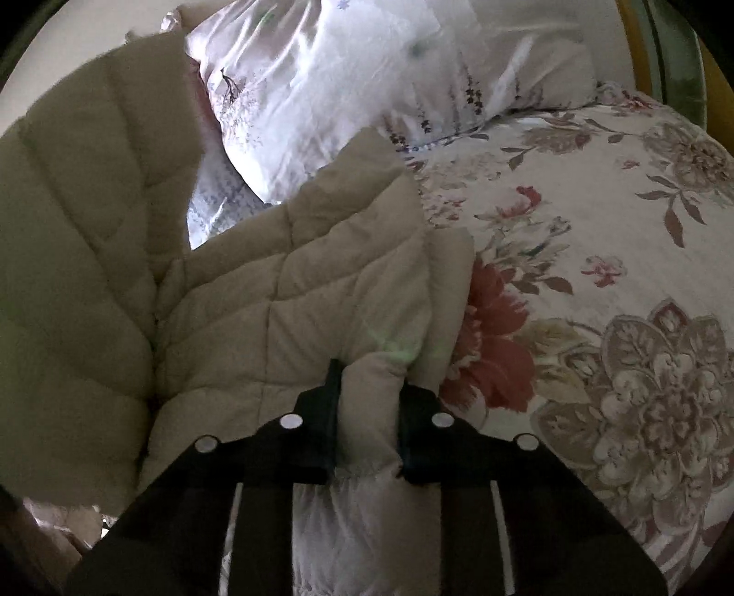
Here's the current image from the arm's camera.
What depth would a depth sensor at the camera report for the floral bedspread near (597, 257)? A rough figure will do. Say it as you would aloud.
thirteen centimetres
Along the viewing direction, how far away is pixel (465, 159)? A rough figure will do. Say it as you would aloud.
twenty-five centimetres
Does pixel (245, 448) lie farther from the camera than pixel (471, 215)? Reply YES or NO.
NO
